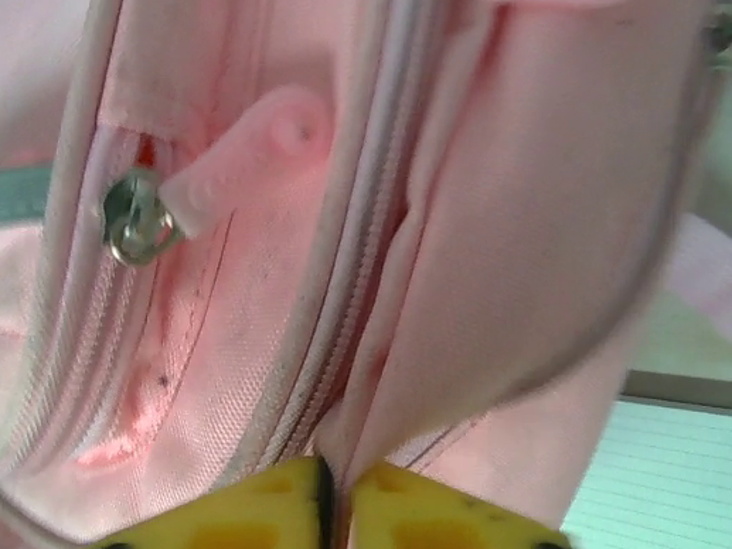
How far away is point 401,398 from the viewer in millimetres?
89

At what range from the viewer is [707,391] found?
0.207 metres

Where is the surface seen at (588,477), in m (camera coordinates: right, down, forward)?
(0.085, 0.078, 0.217)

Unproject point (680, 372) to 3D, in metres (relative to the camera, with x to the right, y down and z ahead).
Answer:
(0.116, 0.036, 0.211)

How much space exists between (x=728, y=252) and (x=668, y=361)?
1.75 inches

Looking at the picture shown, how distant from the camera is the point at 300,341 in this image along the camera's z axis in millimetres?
94

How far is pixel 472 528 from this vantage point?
0.228ft

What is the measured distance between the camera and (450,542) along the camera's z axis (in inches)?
2.82

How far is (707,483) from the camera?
0.201 meters

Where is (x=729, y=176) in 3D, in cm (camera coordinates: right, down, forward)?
(12.7, -3.4, 20.1)

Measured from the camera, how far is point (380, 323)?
0.296 ft

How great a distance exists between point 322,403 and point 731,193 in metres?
0.178

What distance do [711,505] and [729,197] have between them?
0.108 metres

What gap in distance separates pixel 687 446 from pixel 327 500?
17.5 cm

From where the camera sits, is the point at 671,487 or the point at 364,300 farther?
the point at 671,487

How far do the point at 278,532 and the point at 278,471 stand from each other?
0.015 meters

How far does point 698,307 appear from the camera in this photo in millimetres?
206

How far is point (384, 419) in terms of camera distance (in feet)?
0.288
